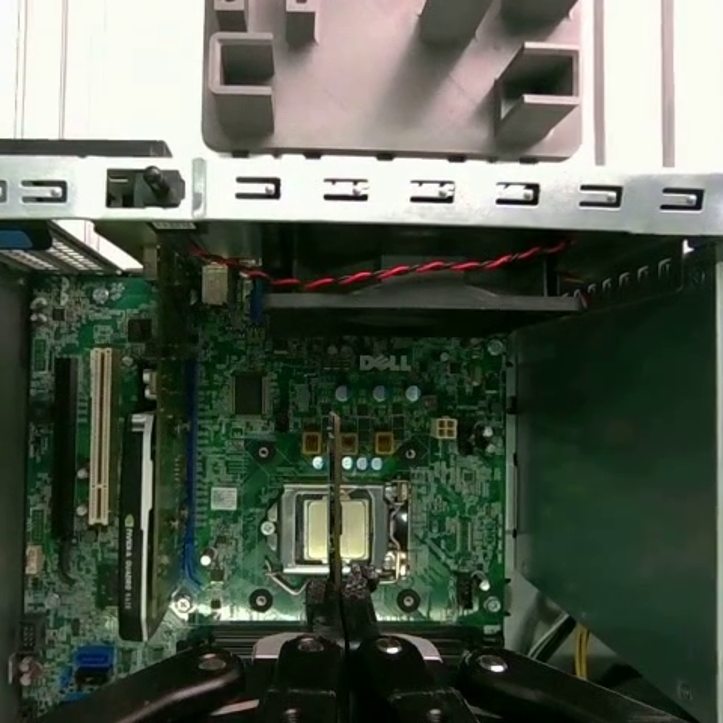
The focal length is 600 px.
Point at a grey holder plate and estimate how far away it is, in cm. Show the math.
Pixel: (457, 79)
Edges: (205, 79), (577, 79)
Size in pixels = 577 - 205 = 372 px
Physical size ≈ 18.0 cm
Depth = focal length × physical size / size in pixels = 600 × 18.0 / 372 = 29.0 cm
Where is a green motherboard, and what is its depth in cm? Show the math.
Pixel: (243, 398)
Edges: (28, 486), (504, 491)
Size in pixels = √((504 - 28)² + (491 - 486)²) = 476 px
Physical size ≈ 24.2 cm
Depth = focal length × physical size / size in pixels = 600 × 24.2 / 476 = 30.5 cm
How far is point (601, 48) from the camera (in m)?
0.329
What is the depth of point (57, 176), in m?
0.148
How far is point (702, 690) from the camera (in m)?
0.171
